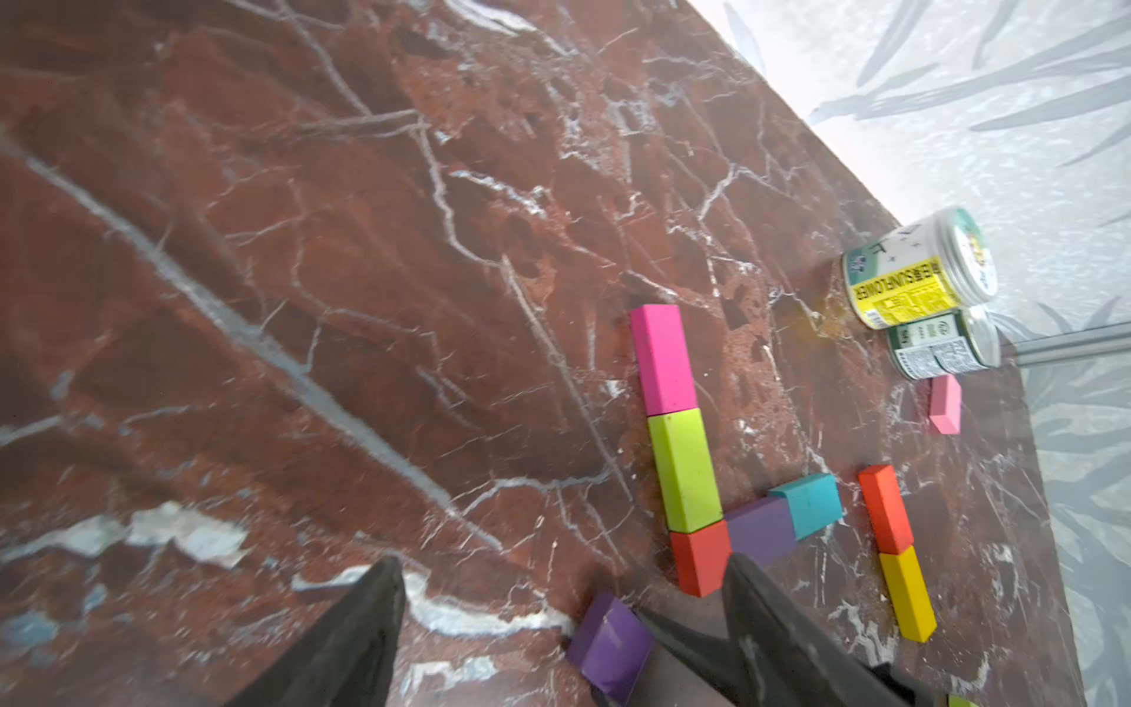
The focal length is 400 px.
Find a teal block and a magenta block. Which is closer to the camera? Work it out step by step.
Teal block: pixel (811, 505), depth ≈ 26.7 cm
Magenta block: pixel (662, 360), depth ≈ 22.8 cm
Depths: 22.8 < 26.7
Closer to the camera: magenta block
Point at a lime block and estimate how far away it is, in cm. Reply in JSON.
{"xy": [685, 468], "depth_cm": 21.9}
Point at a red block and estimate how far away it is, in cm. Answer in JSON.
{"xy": [701, 557], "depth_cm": 21.1}
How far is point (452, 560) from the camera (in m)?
0.165
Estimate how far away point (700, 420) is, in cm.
23.3
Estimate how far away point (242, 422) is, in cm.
14.2
